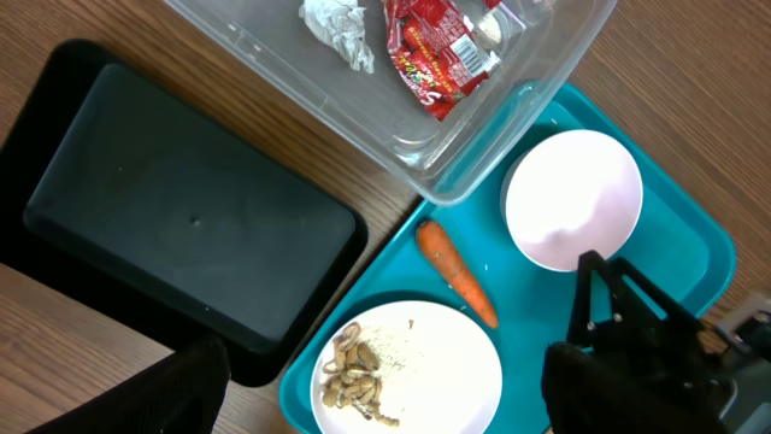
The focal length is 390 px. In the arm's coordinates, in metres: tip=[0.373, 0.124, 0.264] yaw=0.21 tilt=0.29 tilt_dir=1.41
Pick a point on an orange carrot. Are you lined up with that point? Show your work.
Orange carrot: pixel (435, 242)
Where the gripper would land: (353, 201)
Offset right in the image: about 0.070 m
Offset up in the image: about -0.033 m
Image right, in the arm's axes = (cos(yaw), sin(yaw)) = (cos(0.21), sin(0.21)) = (0.978, 0.208)
Image up, in the arm's axes = (-sin(yaw), cos(yaw)) = (-0.208, 0.978)
Move = offset right * image right + offset up * image up = 0.070 * (0.978, 0.208) + (-0.033) * (-0.208, 0.978) = (0.075, -0.018) m
Goal = tip + move = (0.373, 0.124) + (0.075, -0.018) = (0.448, 0.106) m
Length of the move = sqrt(0.075^2 + (-0.018)^2) = 0.077 m
Lined up (within 0.02 m)? 0.077 >= 0.02, so no
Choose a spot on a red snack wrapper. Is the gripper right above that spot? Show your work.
Red snack wrapper: pixel (440, 60)
Where the gripper would land: (353, 201)
Offset right in the image: about 0.069 m
Offset up in the image: about 0.117 m
Image right, in the arm's axes = (cos(yaw), sin(yaw)) = (cos(0.21), sin(0.21)) = (0.978, 0.208)
Image up, in the arm's axes = (-sin(yaw), cos(yaw)) = (-0.208, 0.978)
Move = offset right * image right + offset up * image up = 0.069 * (0.978, 0.208) + 0.117 * (-0.208, 0.978) = (0.043, 0.129) m
Goal = tip + move = (0.373, 0.124) + (0.043, 0.129) = (0.416, 0.253) m
Length of the move = sqrt(0.043^2 + 0.129^2) = 0.136 m
Lined up (within 0.02 m)? 0.136 >= 0.02, so no
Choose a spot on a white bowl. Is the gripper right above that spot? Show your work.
White bowl: pixel (571, 197)
Where the gripper would land: (353, 201)
Offset right in the image: about 0.204 m
Offset up in the image: about 0.004 m
Image right, in the arm's axes = (cos(yaw), sin(yaw)) = (cos(0.21), sin(0.21)) = (0.978, 0.208)
Image up, in the arm's axes = (-sin(yaw), cos(yaw)) = (-0.208, 0.978)
Move = offset right * image right + offset up * image up = 0.204 * (0.978, 0.208) + 0.004 * (-0.208, 0.978) = (0.199, 0.046) m
Goal = tip + move = (0.373, 0.124) + (0.199, 0.046) = (0.572, 0.170) m
Length of the move = sqrt(0.199^2 + 0.046^2) = 0.204 m
Lined up (within 0.02 m)? 0.204 >= 0.02, so no
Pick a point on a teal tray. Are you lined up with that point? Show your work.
Teal tray: pixel (678, 247)
Where the gripper would land: (353, 201)
Offset right in the image: about 0.329 m
Offset up in the image: about -0.049 m
Image right, in the arm's axes = (cos(yaw), sin(yaw)) = (cos(0.21), sin(0.21)) = (0.978, 0.208)
Image up, in the arm's axes = (-sin(yaw), cos(yaw)) = (-0.208, 0.978)
Move = offset right * image right + offset up * image up = 0.329 * (0.978, 0.208) + (-0.049) * (-0.208, 0.978) = (0.332, 0.021) m
Goal = tip + move = (0.373, 0.124) + (0.332, 0.021) = (0.705, 0.145) m
Length of the move = sqrt(0.332^2 + 0.021^2) = 0.333 m
Lined up (within 0.02 m)? 0.333 >= 0.02, so no
